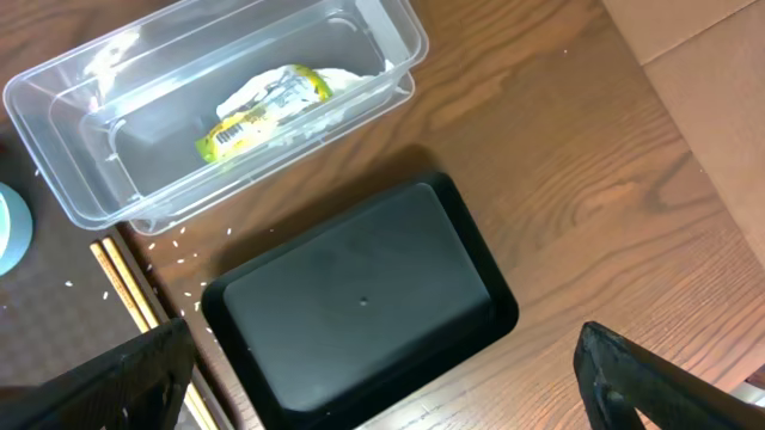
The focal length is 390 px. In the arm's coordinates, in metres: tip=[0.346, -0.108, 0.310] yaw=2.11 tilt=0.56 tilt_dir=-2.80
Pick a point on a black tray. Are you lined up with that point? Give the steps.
Black tray: pixel (367, 305)
Where the gripper would land: (342, 282)
Offset right in the image ≈ 0.026 m
Offset up in the image ≈ -0.024 m
Image right, in the arm's axes = (cos(yaw), sin(yaw)) = (cos(2.11), sin(2.11)) = (-0.513, 0.858)
Image up, in the arm's axes = (-sin(yaw), cos(yaw)) = (-0.858, -0.513)
Move = offset right × image right + offset up × image up = 0.026 × (-0.513, 0.858) + (-0.024) × (-0.858, -0.513) = (0.007, 0.035) m
Goal = tip + move = (0.346, -0.108) + (0.007, 0.035) = (0.353, -0.073) m
Distance to move = √(0.007² + 0.035²) = 0.036 m
Lined up (within 0.02 m)? 0.036 ≥ 0.02, so no
